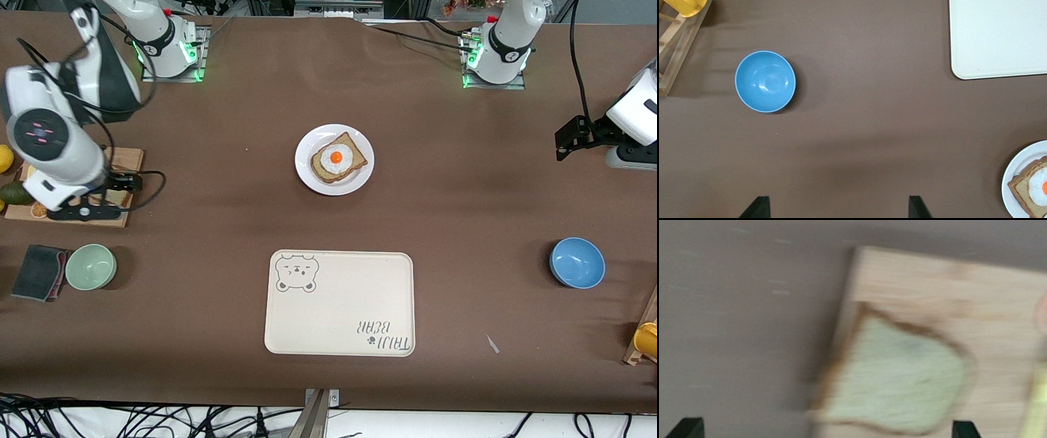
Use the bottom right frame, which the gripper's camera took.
Relative to the jaws, the side-to-side position of the cutting board near (x=989, y=308) is 14 cm to the right.
In the pointing direction, the distance still to close between the jaws and the cutting board near (x=989, y=308) is 26 cm.
